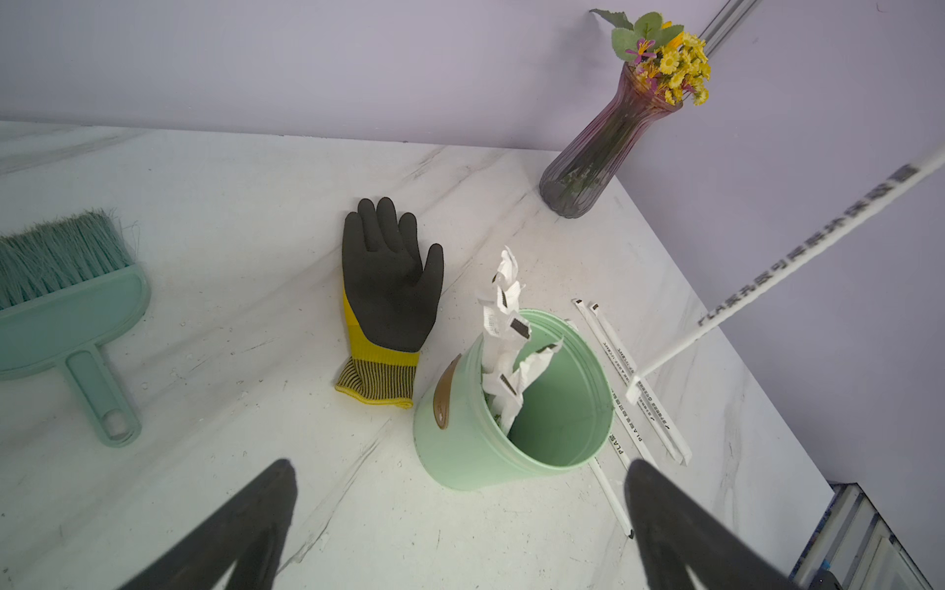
Prompt: Could you tell me how far to the left or right the teal hand brush at column 74, row 285 is from the fingers?
Response: Left 31.7 cm.

Prompt: How far forward must the end effector still travel before its fingertips draw level with the black-and-yellow glove at column 392, row 289?
Response: 27.0 cm.

Prompt: Estimate the distance between the fingertips and the mint-green cup at column 467, row 453.
Response: 14.8 cm.

